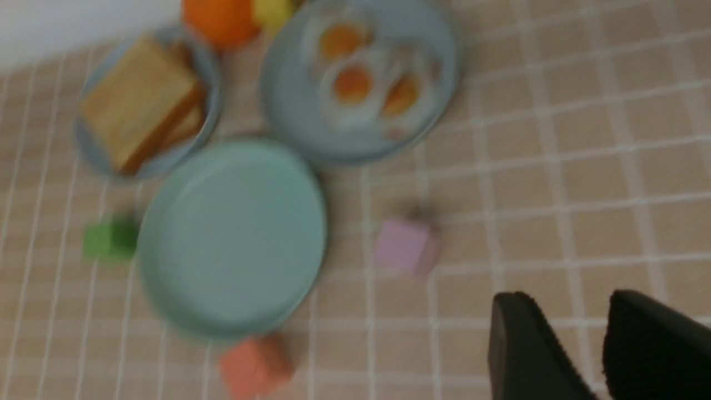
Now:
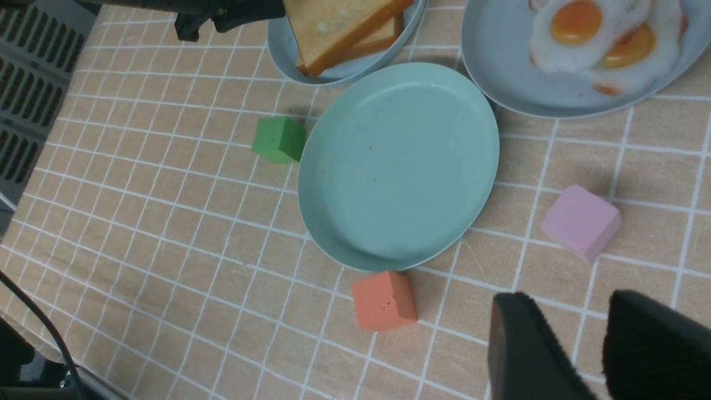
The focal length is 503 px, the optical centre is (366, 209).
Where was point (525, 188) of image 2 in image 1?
[354, 230]
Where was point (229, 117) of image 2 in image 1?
[55, 231]
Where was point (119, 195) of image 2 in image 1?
out of view
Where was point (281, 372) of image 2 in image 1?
out of view
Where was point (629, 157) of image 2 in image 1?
[429, 184]
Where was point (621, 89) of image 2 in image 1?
[405, 130]
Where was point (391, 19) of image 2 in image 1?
[194, 107]
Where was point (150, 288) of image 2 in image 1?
out of view
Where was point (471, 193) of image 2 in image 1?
[308, 251]
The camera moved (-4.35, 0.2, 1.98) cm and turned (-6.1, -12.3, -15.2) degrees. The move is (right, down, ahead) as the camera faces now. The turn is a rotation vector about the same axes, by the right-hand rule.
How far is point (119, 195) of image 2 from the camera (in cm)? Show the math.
Match in image 1: out of view, so can't triangulate
Estimated depth ~ 62.1 cm
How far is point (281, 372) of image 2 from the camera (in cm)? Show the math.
Match in image 1: out of view, so can't triangulate
Estimated depth ~ 43.3 cm
